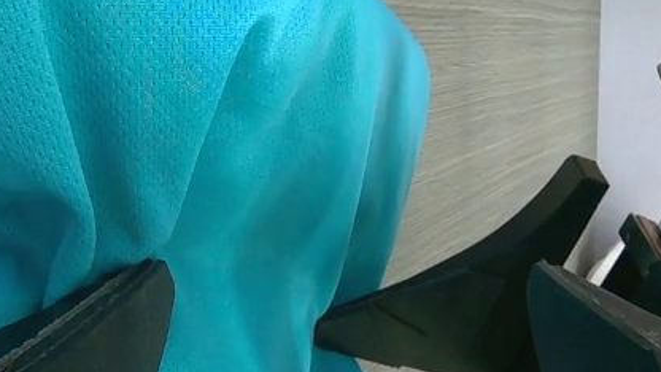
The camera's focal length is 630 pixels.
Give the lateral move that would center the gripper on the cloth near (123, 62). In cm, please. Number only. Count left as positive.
4.1
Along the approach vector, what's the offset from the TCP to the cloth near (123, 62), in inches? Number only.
0.5
